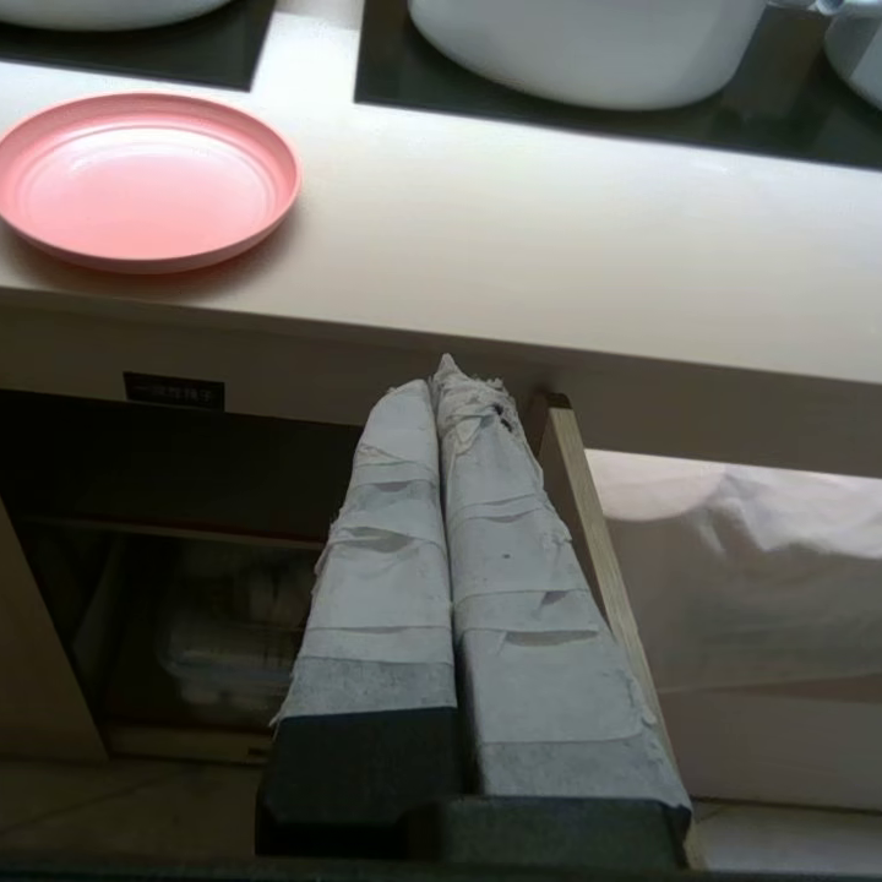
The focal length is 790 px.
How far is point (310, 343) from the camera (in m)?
0.476
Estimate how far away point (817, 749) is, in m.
1.031
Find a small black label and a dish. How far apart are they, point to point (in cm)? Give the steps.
Small black label: pixel (174, 391), depth ≈ 52.4 cm
Dish: pixel (142, 179), depth ≈ 51.9 cm
Gap across the image ≈ 14.2 cm
Depth gap = 52.4 - 51.9 = 0.5 cm
Distance = sqrt(gap across the image^2 + depth gap^2) = sqrt(14.2^2 + 0.5^2) = 14.2 cm
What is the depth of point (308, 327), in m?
0.462
